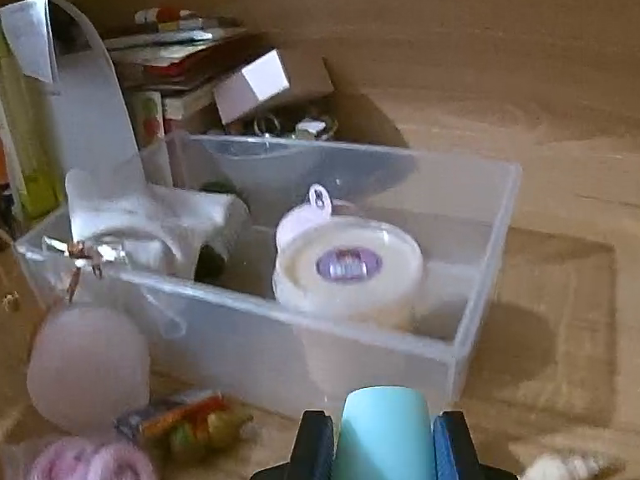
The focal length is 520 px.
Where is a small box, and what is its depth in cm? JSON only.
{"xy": [286, 75], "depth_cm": 34.3}
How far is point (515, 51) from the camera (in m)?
0.341
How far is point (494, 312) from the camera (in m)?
0.290
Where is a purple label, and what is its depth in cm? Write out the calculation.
Location: (342, 264)
Endpoints: (316, 265), (382, 265)
Size in pixels = 382 - 316 = 66 px
Physical size ≈ 2.8 cm
Depth = focal length × physical size / size in pixels = 520 × 2.8 / 66 = 22.1 cm
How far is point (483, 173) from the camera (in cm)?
28.3
